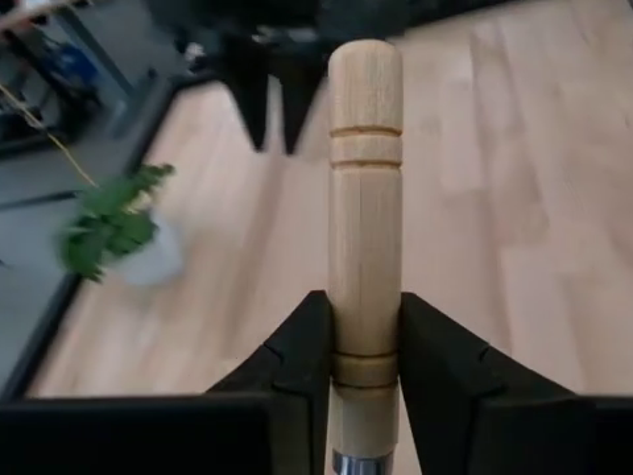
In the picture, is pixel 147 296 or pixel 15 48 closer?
pixel 147 296

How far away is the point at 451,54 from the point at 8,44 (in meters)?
3.020

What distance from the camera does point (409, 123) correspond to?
55.8cm

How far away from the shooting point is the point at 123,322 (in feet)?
1.688

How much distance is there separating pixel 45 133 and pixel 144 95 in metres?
0.705

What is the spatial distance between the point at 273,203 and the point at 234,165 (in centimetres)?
12.2

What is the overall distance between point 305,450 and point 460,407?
0.023 metres

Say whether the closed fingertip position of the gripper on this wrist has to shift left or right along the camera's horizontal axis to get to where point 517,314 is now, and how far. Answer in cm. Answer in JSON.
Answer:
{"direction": "right", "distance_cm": 16.0}

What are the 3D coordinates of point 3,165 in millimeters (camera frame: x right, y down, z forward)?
(-2285, -524, 3140)

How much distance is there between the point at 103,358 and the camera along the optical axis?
1.611 feet

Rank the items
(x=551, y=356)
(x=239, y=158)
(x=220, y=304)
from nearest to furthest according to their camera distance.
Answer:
(x=551, y=356) → (x=220, y=304) → (x=239, y=158)

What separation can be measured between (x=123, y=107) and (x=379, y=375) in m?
3.263

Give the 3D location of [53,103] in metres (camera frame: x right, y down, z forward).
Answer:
(-1.757, -0.894, 2.874)

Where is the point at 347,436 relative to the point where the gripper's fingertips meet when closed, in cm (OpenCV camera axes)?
(-0.5, 2.6, -1.1)

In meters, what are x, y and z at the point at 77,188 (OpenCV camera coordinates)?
(-1.452, -0.300, 2.611)

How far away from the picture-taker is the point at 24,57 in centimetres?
271.8

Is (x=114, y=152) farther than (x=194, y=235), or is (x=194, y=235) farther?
(x=114, y=152)

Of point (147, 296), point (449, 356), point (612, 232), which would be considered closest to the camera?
point (449, 356)

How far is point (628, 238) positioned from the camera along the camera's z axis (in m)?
0.367

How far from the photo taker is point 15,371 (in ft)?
1.647

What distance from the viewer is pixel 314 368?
6.8 cm

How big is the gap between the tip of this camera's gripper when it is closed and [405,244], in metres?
0.343

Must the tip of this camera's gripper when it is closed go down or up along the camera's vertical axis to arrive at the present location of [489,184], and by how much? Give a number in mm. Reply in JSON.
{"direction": "up", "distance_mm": 77}

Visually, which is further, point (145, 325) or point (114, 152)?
point (114, 152)

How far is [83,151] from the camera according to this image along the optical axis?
9.389 feet

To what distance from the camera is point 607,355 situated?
317mm

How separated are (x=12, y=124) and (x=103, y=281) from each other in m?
3.149
